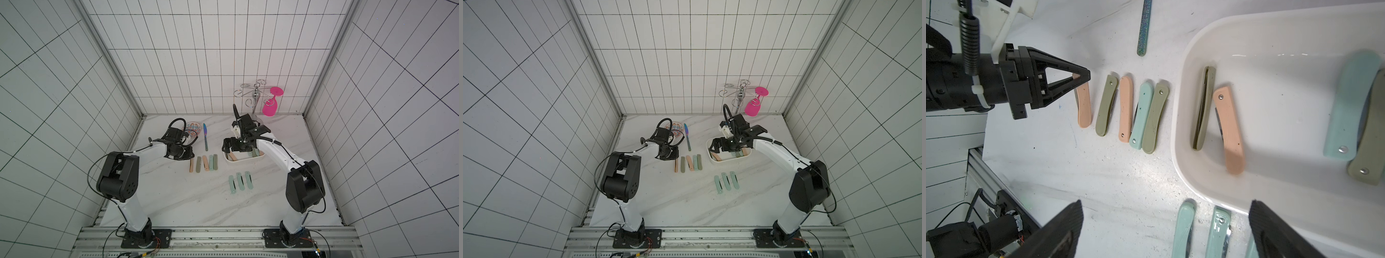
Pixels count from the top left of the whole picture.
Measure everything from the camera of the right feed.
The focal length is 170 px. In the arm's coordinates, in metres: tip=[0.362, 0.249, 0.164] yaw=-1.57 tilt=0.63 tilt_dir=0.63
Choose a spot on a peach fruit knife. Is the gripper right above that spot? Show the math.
Peach fruit knife: at (1084, 107)
Where the gripper would land: (1209, 158)
Error right in the image: about -0.224 m
Error up in the image: about 0.068 m
Image right, in the arm's axes = (cos(yaw), sin(yaw)) = (cos(-1.57), sin(-1.57)) = (0.001, -1.000)
Image up, in the arm's axes = (-sin(yaw), cos(yaw)) = (1.000, 0.001)
Move = error right * image right + error up * image up = -0.224 * (0.001, -1.000) + 0.068 * (1.000, 0.001) = (0.068, 0.224) m
New position = tip + move = (0.362, 0.249) + (0.068, 0.224) = (0.430, 0.473) m
Length of the move = sqrt(0.068^2 + 0.224^2) = 0.234 m
Lined up (within 0.02 m)? 0.234 >= 0.02, so no
